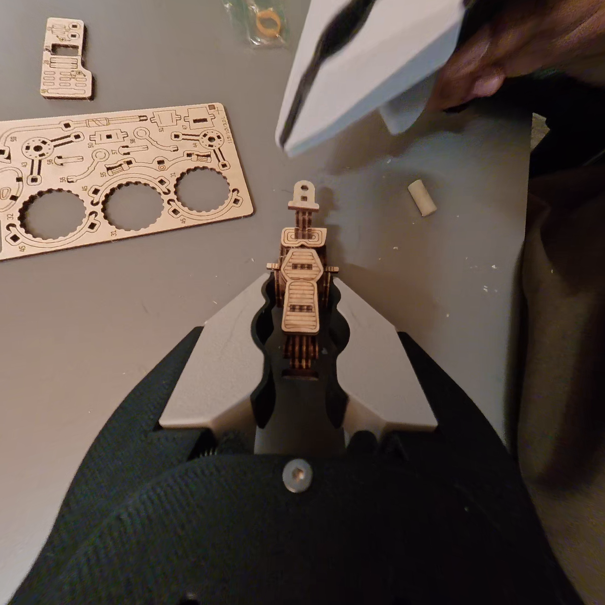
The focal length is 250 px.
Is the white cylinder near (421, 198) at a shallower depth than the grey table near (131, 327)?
No
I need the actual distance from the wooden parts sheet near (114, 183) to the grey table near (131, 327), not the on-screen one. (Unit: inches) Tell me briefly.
Just about 3.5 in.
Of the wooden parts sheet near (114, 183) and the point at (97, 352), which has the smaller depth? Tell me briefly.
It looks like the point at (97, 352) is nearer.
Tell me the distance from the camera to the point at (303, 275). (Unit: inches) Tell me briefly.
Depth: 4.5 in.
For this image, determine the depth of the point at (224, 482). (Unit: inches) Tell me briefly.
The depth is 1.9 in.
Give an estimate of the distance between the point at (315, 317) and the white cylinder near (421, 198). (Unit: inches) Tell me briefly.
Approximately 5.3 in.
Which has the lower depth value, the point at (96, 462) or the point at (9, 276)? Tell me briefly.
Should be the point at (96, 462).
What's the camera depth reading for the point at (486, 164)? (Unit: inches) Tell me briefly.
Roughly 8.1 in from the viewpoint.
